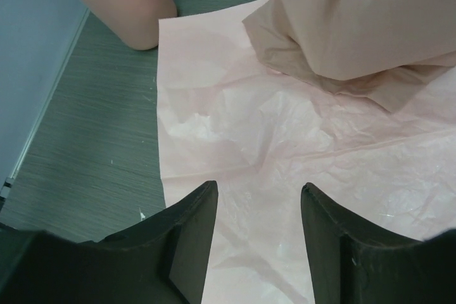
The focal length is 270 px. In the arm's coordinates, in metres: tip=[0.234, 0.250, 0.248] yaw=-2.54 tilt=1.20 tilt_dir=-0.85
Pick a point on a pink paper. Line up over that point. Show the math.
Pink paper: at (427, 168)
Where the gripper would land: (311, 220)
Gap right in the image ≈ 0.147 m
Gap up in the image ≈ 0.058 m
Image right, in the arm's axes = (cos(yaw), sin(yaw)) = (cos(-2.54), sin(-2.54)) = (-0.824, -0.566)
Image up, in the arm's axes = (-sin(yaw), cos(yaw)) = (0.566, -0.824)
Move = gap right · image right + gap up · image up = 0.147 · (-0.824, -0.566) + 0.058 · (0.566, -0.824) = (-0.088, -0.131) m
New position = tip + move = (0.234, 0.250) + (-0.088, -0.131) = (0.146, 0.119) m
Distance to move = √((-0.088)² + (-0.131)²) = 0.158 m
Lined up before moving (within 0.02 m)? 0.158 ≥ 0.02, so no
